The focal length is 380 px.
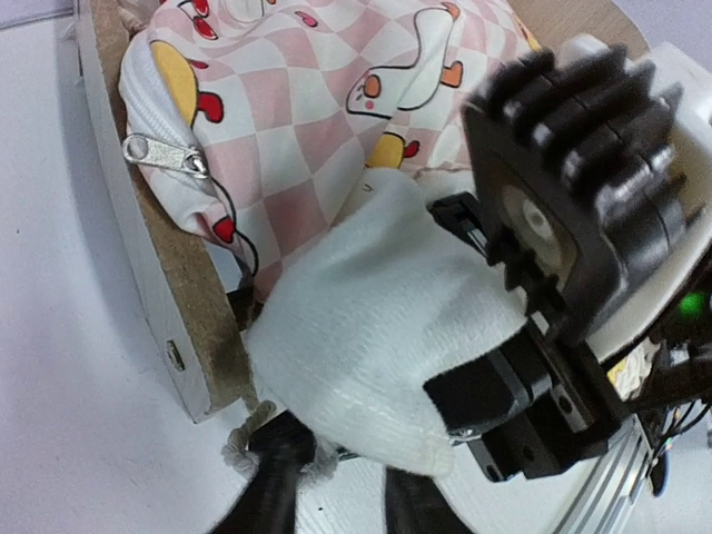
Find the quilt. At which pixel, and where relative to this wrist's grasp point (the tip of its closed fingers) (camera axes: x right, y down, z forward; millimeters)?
(334,88), offset (-3, -111, 27)

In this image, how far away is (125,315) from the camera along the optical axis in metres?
0.204

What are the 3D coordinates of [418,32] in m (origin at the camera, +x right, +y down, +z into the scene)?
(0.027, -0.086, 0.124)

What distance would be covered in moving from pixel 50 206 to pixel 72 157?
4.6 cm

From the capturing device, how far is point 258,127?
0.111 metres

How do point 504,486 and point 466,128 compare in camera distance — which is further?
point 504,486

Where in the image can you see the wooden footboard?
(138, 234)

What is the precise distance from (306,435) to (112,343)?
0.514 ft

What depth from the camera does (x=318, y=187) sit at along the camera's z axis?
120mm

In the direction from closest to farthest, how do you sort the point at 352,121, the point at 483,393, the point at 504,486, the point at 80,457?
the point at 483,393
the point at 352,121
the point at 80,457
the point at 504,486

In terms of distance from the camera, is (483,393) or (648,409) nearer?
(483,393)

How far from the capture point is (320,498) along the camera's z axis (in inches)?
8.02

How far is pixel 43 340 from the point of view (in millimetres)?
174

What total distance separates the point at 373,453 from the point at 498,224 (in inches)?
2.32

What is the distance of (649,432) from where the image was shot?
0.350m

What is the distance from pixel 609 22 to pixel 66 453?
0.614 m

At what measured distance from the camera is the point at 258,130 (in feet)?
0.363

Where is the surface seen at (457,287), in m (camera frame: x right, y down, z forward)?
(0.028, 0.007, 0.094)

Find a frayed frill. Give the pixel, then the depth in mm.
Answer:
(239, 451), 114 mm

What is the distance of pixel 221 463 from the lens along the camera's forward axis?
0.628 feet
